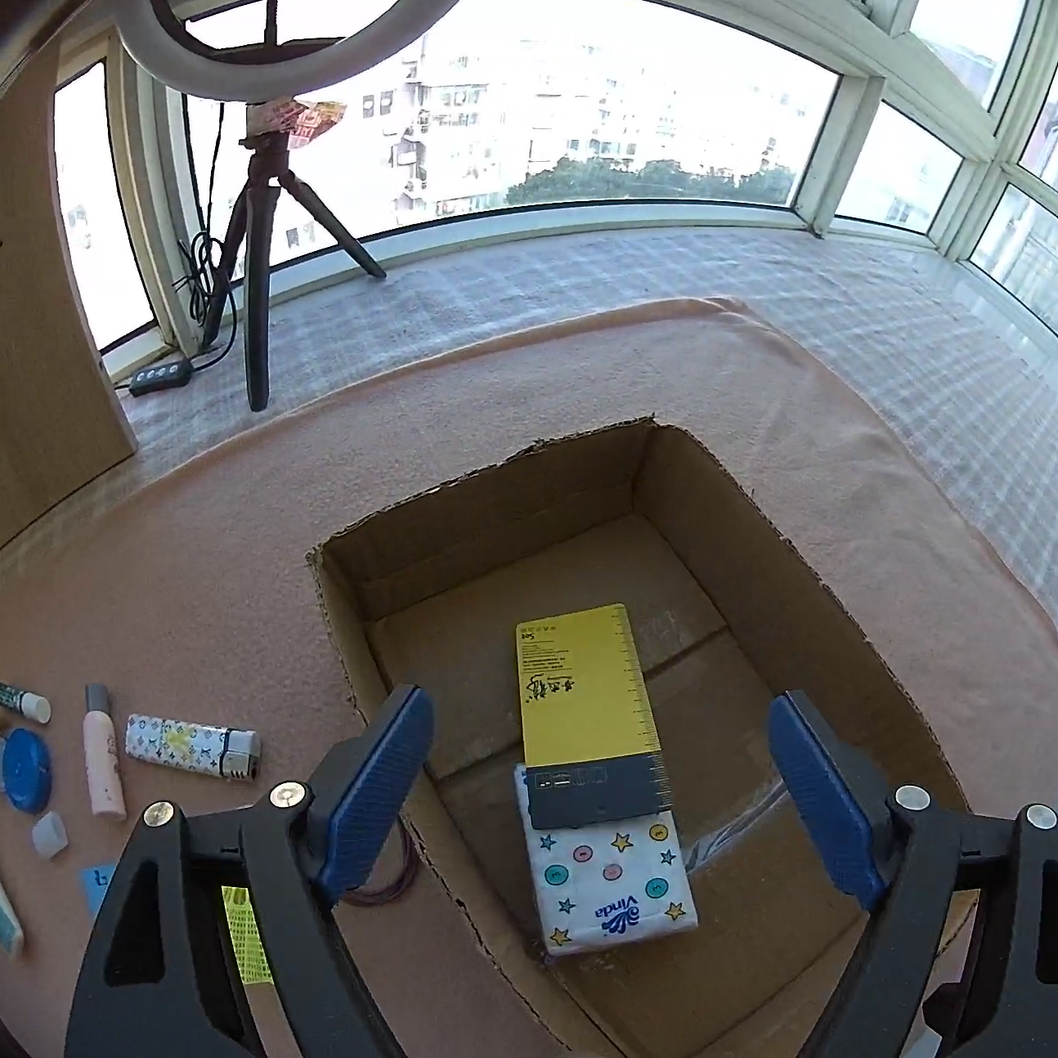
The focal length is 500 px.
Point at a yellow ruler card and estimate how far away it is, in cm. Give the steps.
Position in the image: (587, 711)
Edge pixels: (522, 732), (650, 705)
Size in pixels = √((650 − 522)² + (732 − 705)²) = 131 px
Actual size ≈ 5.0 cm
Depth = focal length × actual size / size in pixels = 500 × 5.0 / 131 = 19.1 cm
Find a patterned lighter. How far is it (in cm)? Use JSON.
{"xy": [190, 744], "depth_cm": 15.7}
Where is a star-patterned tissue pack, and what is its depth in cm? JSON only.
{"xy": [611, 879], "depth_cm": 14.6}
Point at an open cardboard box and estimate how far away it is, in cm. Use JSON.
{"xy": [795, 568], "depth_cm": 19.8}
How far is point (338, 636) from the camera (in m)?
0.150
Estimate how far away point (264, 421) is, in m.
0.277
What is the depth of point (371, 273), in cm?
37.6
